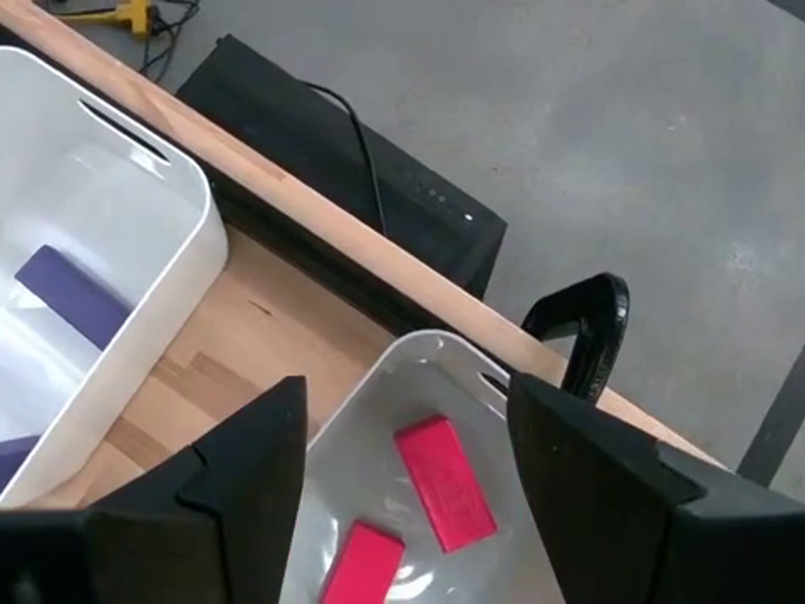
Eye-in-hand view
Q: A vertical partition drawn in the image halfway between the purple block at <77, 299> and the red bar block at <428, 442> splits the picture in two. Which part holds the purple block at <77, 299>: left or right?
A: Left.
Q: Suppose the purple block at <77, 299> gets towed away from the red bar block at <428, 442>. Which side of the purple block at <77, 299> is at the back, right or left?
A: Right.
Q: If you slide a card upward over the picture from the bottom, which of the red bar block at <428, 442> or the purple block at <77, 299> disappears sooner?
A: The red bar block.
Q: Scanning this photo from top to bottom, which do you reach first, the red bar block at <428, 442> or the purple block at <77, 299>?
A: The purple block.
